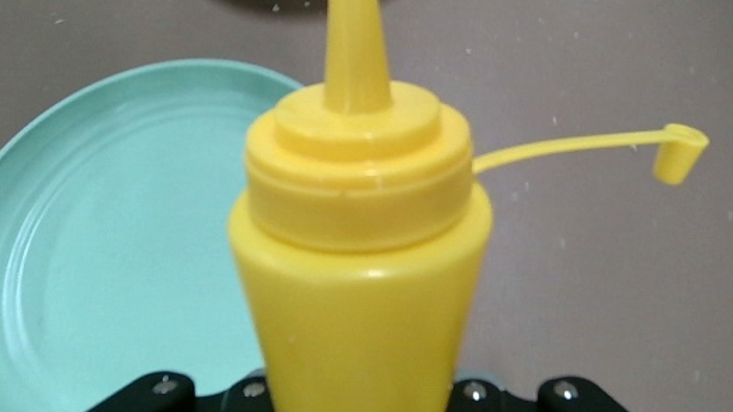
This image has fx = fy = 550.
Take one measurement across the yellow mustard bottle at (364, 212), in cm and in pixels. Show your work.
True size ≈ 3.6 cm
Opposite edges: (248, 186), (486, 241)
Size in pixels = √((486 - 248)² + (241 - 186)²) = 244 px
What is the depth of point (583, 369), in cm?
25.5
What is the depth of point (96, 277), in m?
0.259
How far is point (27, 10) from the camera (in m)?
0.340
